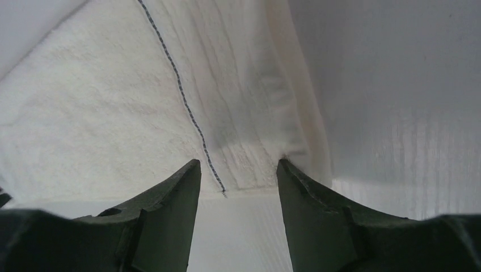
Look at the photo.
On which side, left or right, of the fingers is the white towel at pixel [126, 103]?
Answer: left
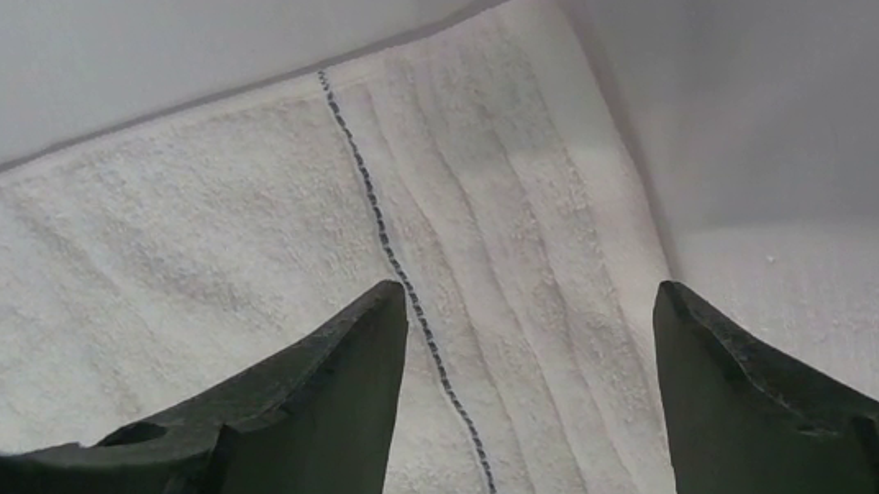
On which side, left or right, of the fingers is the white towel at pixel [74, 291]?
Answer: left
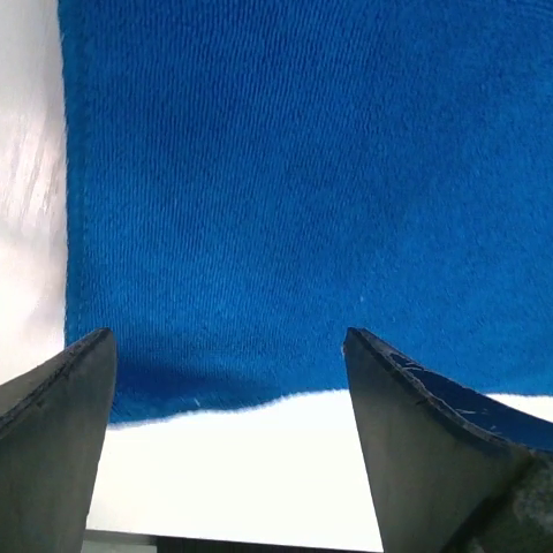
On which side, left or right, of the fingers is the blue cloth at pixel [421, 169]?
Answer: right
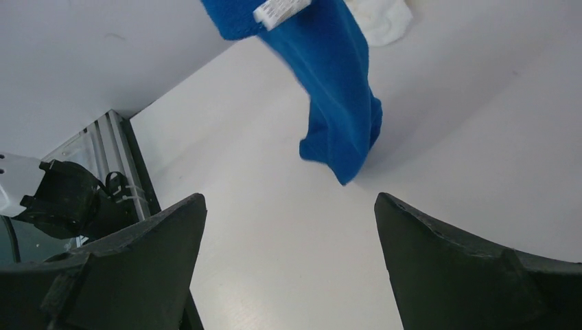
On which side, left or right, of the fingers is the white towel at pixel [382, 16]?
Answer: right
